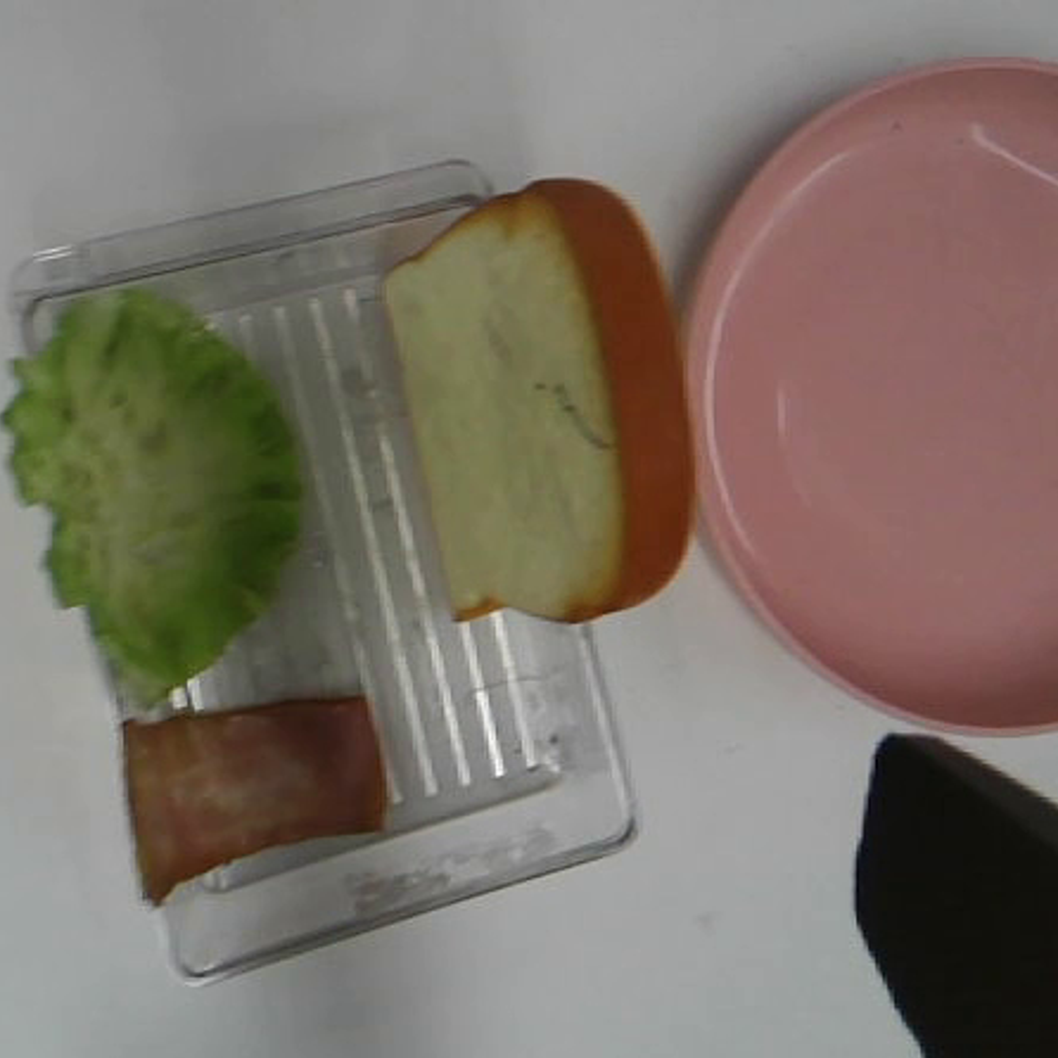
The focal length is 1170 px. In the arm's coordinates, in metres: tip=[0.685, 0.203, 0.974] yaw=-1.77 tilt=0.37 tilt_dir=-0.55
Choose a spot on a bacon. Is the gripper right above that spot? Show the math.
Bacon: at (228, 784)
Spot straight below the gripper: (269, 605)
Offset right in the picture ≈ -0.012 m
Offset up in the picture ≈ -0.053 m
Picture right, in the arm's axes = (cos(yaw), sin(yaw)) = (cos(-1.77), sin(-1.77)) = (-0.198, -0.980)
Picture up, in the arm's axes = (-sin(yaw), cos(yaw)) = (0.980, -0.198)
Move = offset right * picture right + offset up * picture up = -0.012 * (-0.198, -0.980) + (-0.053) * (0.980, -0.198) = (-0.050, 0.022) m
Goal = tip + move = (0.685, 0.203) + (-0.050, 0.022) = (0.635, 0.225) m
Length of the move = sqrt((-0.050)^2 + 0.022^2) = 0.055 m
Lined up (within 0.02 m)? 0.055 >= 0.02, so no
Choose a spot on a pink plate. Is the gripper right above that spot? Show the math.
Pink plate: at (923, 319)
Spot straight below the gripper: (269, 605)
Offset right in the picture ≈ 0.215 m
Offset up in the picture ≈ 0.096 m
Picture right, in the arm's axes = (cos(yaw), sin(yaw)) = (cos(-1.77), sin(-1.77)) = (-0.198, -0.980)
Picture up, in the arm's axes = (-sin(yaw), cos(yaw)) = (0.980, -0.198)
Move = offset right * picture right + offset up * picture up = 0.215 * (-0.198, -0.980) + 0.096 * (0.980, -0.198) = (0.052, -0.230) m
Goal = tip + move = (0.685, 0.203) + (0.052, -0.230) = (0.737, -0.027) m
Length of the move = sqrt(0.052^2 + (-0.230)^2) = 0.236 m
Lined up (within 0.02 m)? 0.236 >= 0.02, so no
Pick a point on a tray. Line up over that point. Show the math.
Tray: at (492, 712)
Spot straight below the gripper: (269, 605)
Offset right in the picture ≈ 0.071 m
Offset up in the picture ≈ -0.034 m
Picture right, in the arm's axes = (cos(yaw), sin(yaw)) = (cos(-1.77), sin(-1.77)) = (-0.198, -0.980)
Picture up, in the arm's axes = (-sin(yaw), cos(yaw)) = (0.980, -0.198)
Move = offset right * picture right + offset up * picture up = 0.071 * (-0.198, -0.980) + (-0.034) * (0.980, -0.198) = (-0.047, -0.063) m
Goal = tip + move = (0.685, 0.203) + (-0.047, -0.063) = (0.638, 0.140) m
Length of the move = sqrt((-0.047)^2 + (-0.063)^2) = 0.079 m
Already lined up (within 0.02 m)? 0.079 >= 0.02, so no
